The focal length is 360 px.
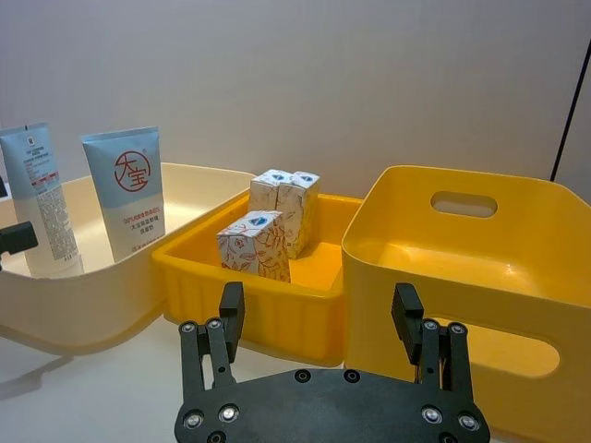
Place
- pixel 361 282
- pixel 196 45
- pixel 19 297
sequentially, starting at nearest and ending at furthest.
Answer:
pixel 361 282 → pixel 19 297 → pixel 196 45

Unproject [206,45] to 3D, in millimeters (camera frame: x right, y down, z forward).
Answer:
(-133, -259, 529)

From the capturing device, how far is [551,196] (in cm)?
41.9

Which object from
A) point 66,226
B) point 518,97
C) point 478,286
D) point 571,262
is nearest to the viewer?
point 478,286

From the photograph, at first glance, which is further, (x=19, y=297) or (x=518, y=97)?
(x=518, y=97)

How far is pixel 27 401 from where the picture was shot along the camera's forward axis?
10.57 inches

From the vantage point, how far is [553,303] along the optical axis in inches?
7.63

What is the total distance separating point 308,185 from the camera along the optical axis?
443 mm

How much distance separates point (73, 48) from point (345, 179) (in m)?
0.520

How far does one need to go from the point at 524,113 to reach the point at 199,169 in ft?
1.531

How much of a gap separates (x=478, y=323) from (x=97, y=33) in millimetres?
681

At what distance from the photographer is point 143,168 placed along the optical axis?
0.346 m

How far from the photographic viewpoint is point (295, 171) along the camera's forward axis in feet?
1.801

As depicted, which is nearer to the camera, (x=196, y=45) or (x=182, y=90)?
(x=196, y=45)

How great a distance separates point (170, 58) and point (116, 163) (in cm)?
31.2

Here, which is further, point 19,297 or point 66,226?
point 66,226

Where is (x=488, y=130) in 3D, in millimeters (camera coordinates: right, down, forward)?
(233, -111, 438)

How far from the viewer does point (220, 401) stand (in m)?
0.112

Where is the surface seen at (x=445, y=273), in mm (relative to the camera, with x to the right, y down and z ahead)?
(188, 66, 459)

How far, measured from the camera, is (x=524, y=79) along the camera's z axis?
16.03 inches

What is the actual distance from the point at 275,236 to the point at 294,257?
0.476 ft

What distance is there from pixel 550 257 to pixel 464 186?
12.6 cm

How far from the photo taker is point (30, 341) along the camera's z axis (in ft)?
1.053
